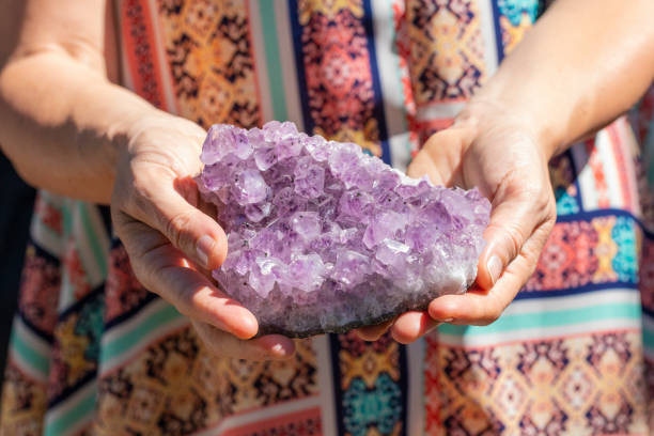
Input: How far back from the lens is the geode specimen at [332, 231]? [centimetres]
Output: 53.8
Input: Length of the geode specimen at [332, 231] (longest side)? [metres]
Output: 0.155
